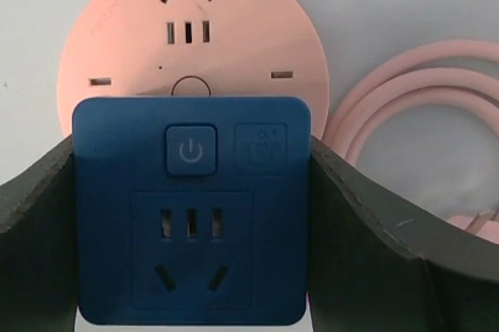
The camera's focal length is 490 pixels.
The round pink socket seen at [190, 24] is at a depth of 18.5 centimetres.
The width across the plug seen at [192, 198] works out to 5.9 centimetres.
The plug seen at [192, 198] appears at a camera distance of 12.3 centimetres.
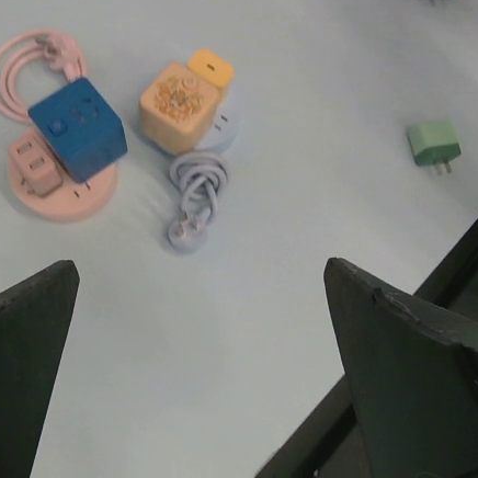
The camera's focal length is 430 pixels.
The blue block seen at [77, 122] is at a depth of 35.9 centimetres.
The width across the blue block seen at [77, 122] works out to 6.0 centimetres.
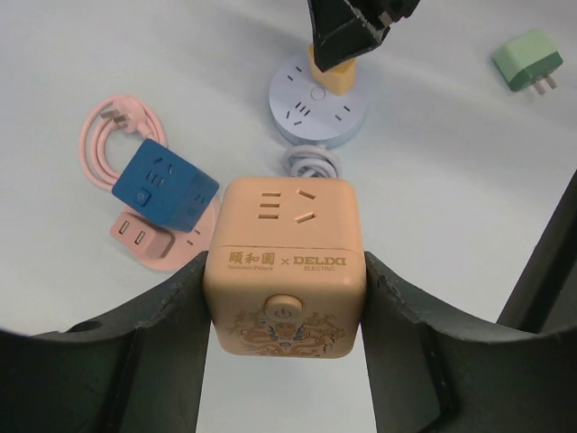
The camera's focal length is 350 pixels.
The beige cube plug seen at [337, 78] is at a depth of 33.3 centimetres.
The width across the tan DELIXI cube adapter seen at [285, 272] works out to 5.3 centimetres.
